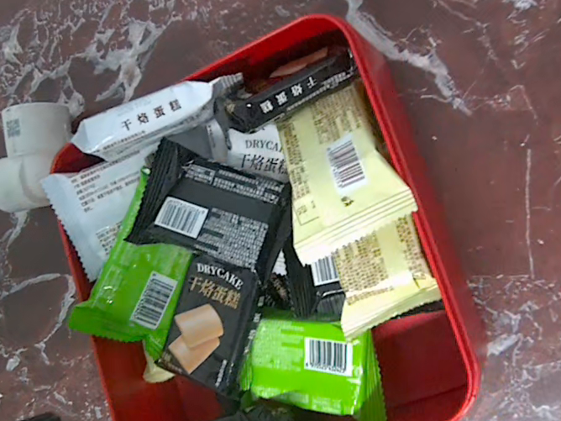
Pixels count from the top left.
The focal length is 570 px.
Grasp planning: width of the green packet seen at <312, 369>, in inches? Tell me briefly.

1.7 in

Along whichever side is longest, how long is the green packet seen at <312, 369>, in inches? Tell me briefly.

Estimated 2.8 in.

depth of the green packet seen at <312, 369>
(in inches) Tell me briefly.

That's 11.1 in.

How much distance separates the camera from the black barcode packet seen at <212, 207>, in inches? Tell me briefly.

It's about 11.3 in away.

